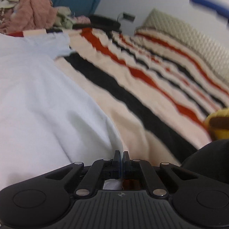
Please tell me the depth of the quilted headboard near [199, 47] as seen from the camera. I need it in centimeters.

Approx. 97.9 cm

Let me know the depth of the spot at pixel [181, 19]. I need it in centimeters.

Approx. 98.8 cm

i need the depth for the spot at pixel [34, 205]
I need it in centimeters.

Approx. 4.2 cm

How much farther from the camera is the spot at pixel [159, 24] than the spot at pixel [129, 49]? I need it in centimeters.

Approx. 35.4 cm

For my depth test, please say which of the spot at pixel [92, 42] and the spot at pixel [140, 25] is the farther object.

The spot at pixel [140, 25]

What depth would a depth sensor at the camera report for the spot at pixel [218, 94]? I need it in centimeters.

Approx. 81.5 cm

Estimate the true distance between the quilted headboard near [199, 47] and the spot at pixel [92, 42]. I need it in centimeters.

Approx. 108.3 cm

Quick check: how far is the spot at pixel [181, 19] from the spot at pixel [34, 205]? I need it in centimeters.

Approx. 160.4 cm

